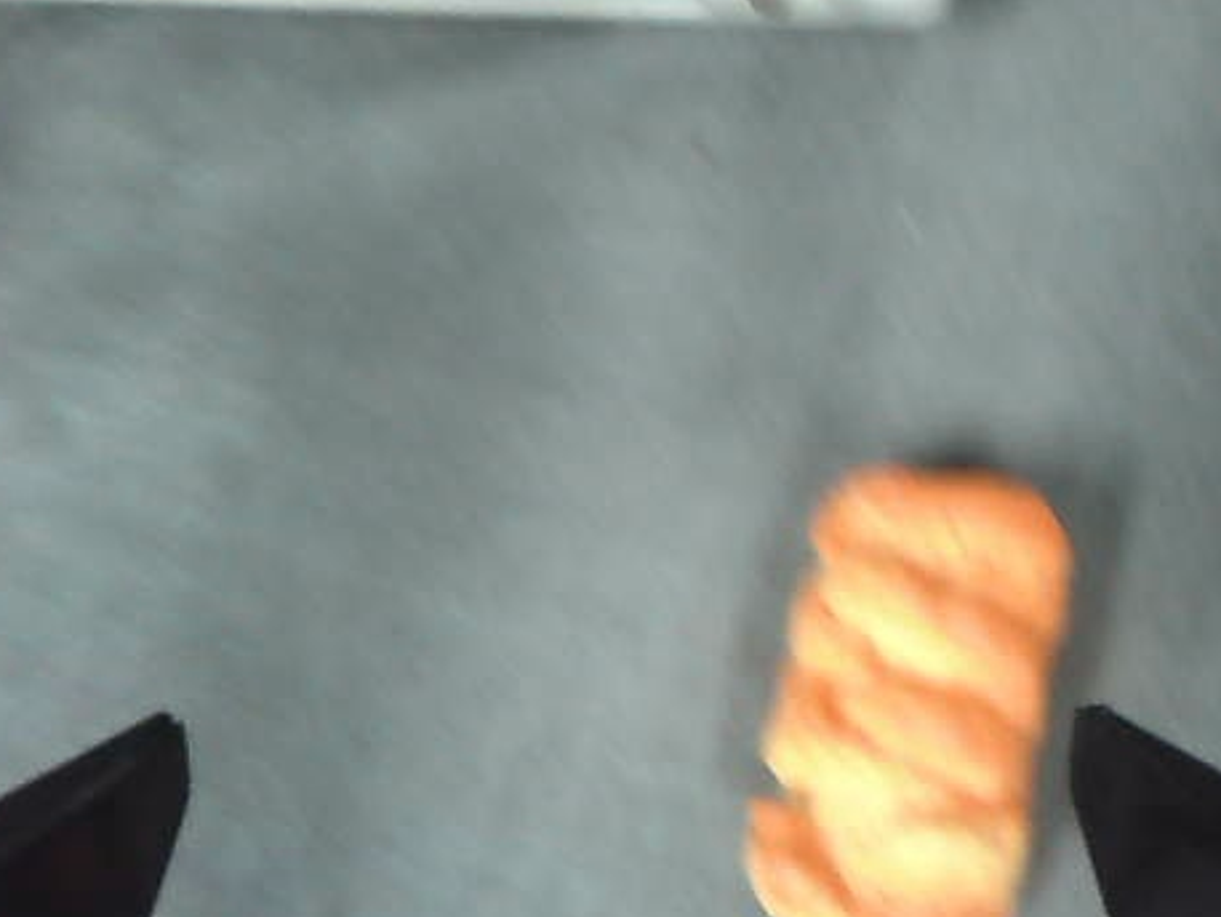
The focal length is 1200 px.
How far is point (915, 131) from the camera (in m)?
0.32
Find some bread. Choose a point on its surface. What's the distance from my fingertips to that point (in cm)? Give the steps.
Where the fingertips would meet: at (636, 748), depth ≈ 12.3 cm
Bread: at (913, 718), depth ≈ 26.0 cm
Forward = object depth - fingertip depth = 26.0 - 12.3 = 13.7 cm
Right of the fingertips ≈ 6.1 cm
Down from the fingertips ≈ 2.6 cm
Distance = √(forward² + right² + down²) = √(13.7² + 6.1² + 2.6²) = 15.2 cm
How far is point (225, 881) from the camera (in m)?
0.34
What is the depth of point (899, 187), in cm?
31.7
